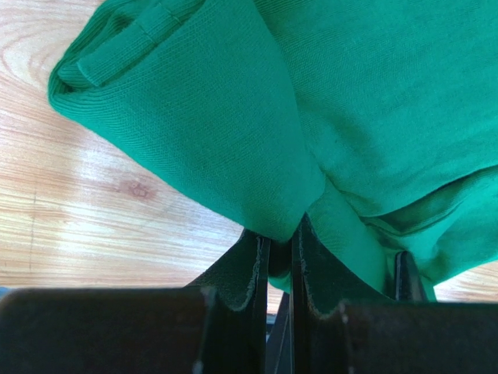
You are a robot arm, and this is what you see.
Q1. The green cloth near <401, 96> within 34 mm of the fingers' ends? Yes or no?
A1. no

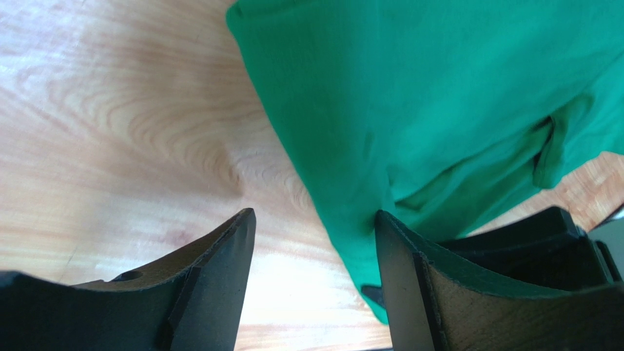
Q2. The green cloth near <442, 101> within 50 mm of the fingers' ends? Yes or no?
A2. no

